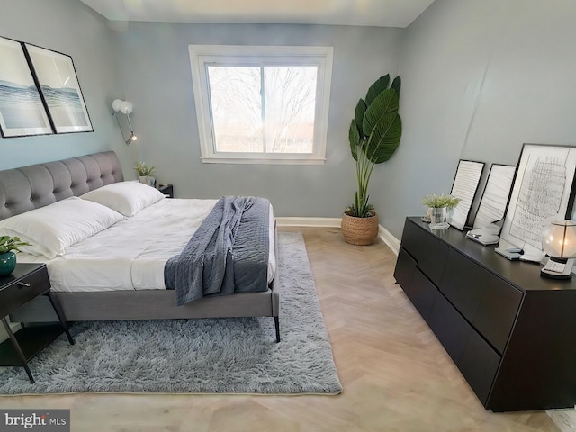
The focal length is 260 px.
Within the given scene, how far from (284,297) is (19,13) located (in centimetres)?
301

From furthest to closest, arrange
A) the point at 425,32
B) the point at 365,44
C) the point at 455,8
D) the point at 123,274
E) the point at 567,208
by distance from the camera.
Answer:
1. the point at 365,44
2. the point at 425,32
3. the point at 455,8
4. the point at 123,274
5. the point at 567,208

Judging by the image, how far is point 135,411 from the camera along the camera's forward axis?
4.41 ft

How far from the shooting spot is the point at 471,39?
2.00 m

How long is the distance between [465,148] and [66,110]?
3.45 metres

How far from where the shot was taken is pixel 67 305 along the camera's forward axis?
1675mm

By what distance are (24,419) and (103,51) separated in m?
3.38

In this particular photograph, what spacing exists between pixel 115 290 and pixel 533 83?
279 centimetres

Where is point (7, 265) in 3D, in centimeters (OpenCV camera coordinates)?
(-148, 26, 140)

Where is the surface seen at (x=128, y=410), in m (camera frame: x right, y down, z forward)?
(-0.81, 0.99, 1.35)

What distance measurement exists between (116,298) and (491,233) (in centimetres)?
240

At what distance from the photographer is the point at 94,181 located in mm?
2631

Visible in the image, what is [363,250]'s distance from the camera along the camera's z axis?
318cm

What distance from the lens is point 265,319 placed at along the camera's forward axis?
1.97 meters

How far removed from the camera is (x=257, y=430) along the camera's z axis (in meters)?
1.26

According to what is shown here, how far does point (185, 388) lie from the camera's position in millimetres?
1444

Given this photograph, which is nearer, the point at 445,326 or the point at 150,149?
the point at 445,326

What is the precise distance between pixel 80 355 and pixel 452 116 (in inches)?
126

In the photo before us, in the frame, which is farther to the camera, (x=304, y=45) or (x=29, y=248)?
(x=304, y=45)

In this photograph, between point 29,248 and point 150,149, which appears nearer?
point 29,248

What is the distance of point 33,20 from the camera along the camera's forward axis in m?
2.12

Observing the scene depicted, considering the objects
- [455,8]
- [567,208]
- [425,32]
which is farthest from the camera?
[425,32]

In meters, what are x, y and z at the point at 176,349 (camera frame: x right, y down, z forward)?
(-0.71, 0.85, 1.69)
